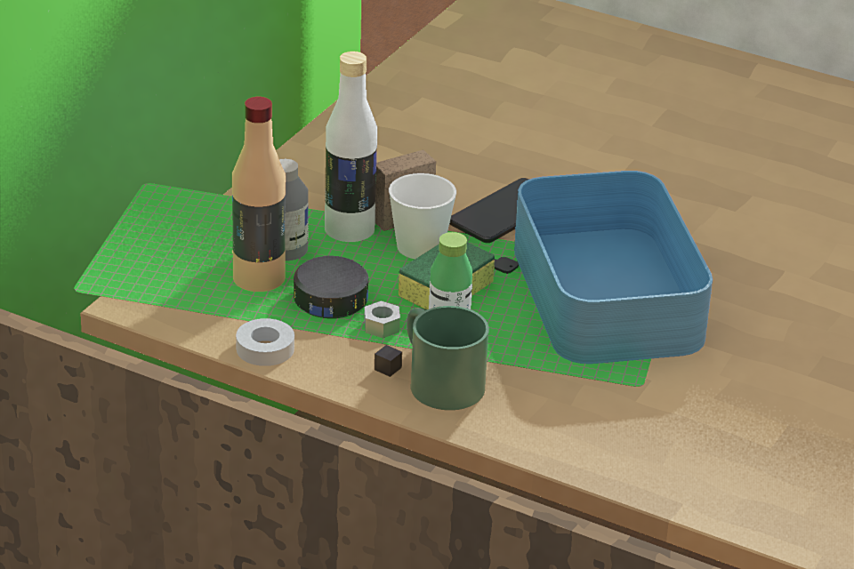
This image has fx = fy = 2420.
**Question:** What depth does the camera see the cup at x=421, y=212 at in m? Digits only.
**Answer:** 2.79

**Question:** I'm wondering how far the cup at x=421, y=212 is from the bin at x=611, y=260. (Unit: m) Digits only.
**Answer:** 0.24

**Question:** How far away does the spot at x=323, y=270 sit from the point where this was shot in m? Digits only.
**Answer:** 2.75

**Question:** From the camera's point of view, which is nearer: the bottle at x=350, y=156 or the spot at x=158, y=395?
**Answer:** spot at x=158, y=395

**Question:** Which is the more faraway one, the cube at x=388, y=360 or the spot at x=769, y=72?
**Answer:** spot at x=769, y=72

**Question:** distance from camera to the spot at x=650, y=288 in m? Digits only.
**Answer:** 2.81

